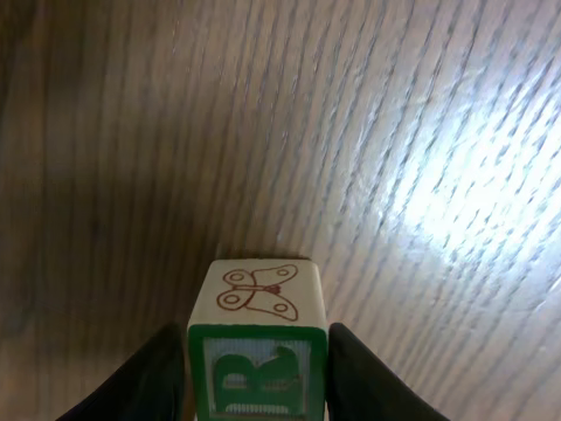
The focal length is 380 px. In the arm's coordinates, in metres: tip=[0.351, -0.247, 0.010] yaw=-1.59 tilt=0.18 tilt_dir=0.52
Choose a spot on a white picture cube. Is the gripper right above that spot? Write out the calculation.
White picture cube: pixel (258, 321)
Going straight down, the gripper lands at: (245, 345)
Error right in the picture ≈ 0.004 m
Error up in the picture ≈ 0.015 m
Picture right, in the arm's axes = (cos(yaw), sin(yaw)) = (cos(-1.59), sin(-1.59)) = (-0.019, -1.000)
Picture up, in the arm's axes = (-sin(yaw), cos(yaw)) = (1.000, -0.019)
Move = error right × picture right + error up × picture up = 0.004 × (-0.019, -1.000) + 0.015 × (1.000, -0.019) = (0.015, -0.004) m
Goal = tip + move = (0.351, -0.247) + (0.015, -0.004) = (0.366, -0.251) m
Distance to move = √(0.015² + (-0.004)²) = 0.016 m
Lined up (within 0.02 m)? 0.016 < 0.02, so yes
